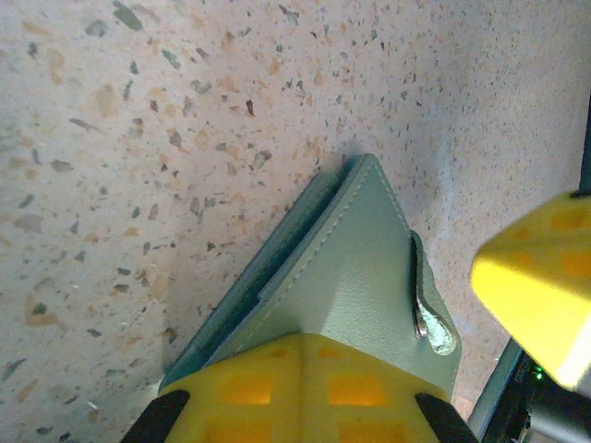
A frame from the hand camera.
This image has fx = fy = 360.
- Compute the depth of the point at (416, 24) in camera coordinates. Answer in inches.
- 5 inches.
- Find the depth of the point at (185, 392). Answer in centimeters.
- 6 centimeters.
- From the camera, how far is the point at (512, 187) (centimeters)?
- 25 centimeters.
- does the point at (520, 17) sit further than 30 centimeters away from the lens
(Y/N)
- N.
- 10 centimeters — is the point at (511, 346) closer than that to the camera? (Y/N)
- N.
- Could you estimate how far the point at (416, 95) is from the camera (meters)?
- 0.14 meters.
